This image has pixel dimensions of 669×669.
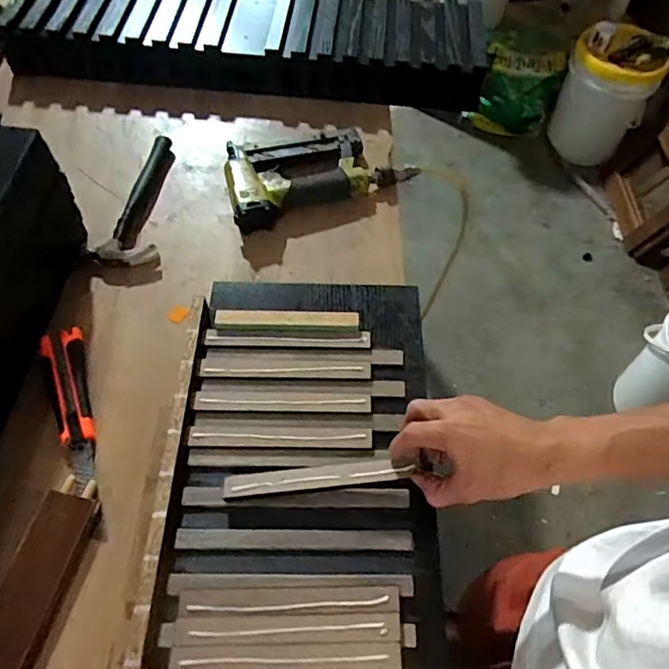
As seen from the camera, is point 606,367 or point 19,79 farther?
point 606,367

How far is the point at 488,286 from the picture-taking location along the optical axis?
1803 mm

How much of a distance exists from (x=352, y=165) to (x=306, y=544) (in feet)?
1.546

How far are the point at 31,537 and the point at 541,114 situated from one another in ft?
7.076

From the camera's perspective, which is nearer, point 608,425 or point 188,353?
point 608,425

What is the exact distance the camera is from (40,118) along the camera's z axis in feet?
2.530

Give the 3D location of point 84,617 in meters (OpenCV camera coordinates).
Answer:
(-0.206, 0.233, 0.466)

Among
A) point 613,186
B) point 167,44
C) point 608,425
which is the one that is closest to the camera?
point 608,425

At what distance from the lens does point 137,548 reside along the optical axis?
494mm

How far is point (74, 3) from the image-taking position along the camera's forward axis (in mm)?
824

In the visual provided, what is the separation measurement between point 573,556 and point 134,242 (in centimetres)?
58.1

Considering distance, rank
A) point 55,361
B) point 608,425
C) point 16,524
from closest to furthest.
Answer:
point 608,425 < point 16,524 < point 55,361

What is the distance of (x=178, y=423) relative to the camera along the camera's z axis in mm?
521

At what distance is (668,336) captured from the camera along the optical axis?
132.1 centimetres

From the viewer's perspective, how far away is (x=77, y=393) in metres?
0.560

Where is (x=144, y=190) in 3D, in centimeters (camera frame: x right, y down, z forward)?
(-24.1, -18.3, 71.4)

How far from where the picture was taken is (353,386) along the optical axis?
0.560m

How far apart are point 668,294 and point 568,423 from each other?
171.1cm

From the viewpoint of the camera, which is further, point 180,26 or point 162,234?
point 180,26

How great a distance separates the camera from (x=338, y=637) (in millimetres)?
435

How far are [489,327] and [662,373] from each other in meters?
0.505

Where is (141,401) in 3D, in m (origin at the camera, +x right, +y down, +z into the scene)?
(-0.193, 0.067, 0.563)

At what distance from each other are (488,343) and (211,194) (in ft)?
3.845
